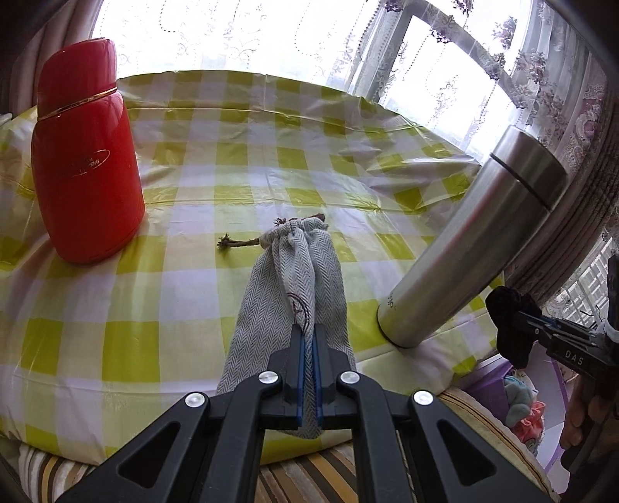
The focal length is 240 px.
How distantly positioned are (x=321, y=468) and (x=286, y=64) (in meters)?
0.72

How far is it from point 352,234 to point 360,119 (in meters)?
0.37

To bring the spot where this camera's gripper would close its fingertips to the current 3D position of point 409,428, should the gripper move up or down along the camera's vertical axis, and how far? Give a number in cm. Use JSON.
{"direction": "down", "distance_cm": 1.8}

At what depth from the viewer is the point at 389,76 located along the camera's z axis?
51.7 cm

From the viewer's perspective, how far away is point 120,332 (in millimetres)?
155

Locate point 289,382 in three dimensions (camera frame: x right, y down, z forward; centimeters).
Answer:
(-0.5, 4.0, 7.5)

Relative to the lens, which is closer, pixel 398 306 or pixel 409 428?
pixel 409 428

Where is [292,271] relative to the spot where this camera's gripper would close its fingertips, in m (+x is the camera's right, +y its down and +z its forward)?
(-0.007, -0.032, 0.001)

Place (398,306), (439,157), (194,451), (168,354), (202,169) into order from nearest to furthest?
(194,451) → (168,354) → (398,306) → (202,169) → (439,157)

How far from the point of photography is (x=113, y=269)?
0.19 metres

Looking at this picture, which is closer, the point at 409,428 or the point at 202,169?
the point at 409,428

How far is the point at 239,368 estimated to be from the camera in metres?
0.11

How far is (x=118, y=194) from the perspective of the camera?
17.5 centimetres

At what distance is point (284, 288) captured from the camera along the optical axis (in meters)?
0.13

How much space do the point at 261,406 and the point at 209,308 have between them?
152 mm

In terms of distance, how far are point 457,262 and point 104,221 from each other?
31.3 cm

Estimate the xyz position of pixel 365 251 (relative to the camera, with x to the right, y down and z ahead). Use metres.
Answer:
(0.082, -0.021, 0.313)

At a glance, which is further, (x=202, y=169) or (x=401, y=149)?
(x=401, y=149)

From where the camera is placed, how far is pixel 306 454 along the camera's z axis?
0.14 m

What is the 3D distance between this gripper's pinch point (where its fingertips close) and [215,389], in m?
0.09

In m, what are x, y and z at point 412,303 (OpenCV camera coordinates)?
(0.094, 0.032, 0.193)

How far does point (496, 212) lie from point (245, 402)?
169 millimetres

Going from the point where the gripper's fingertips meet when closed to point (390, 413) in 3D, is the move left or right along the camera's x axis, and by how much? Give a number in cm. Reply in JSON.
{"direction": "right", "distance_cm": 2.8}

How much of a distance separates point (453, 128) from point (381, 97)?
292mm

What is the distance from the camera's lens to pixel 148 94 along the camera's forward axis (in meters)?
0.31

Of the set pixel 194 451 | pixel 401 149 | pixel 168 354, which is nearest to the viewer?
pixel 194 451

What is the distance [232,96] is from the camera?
0.38m
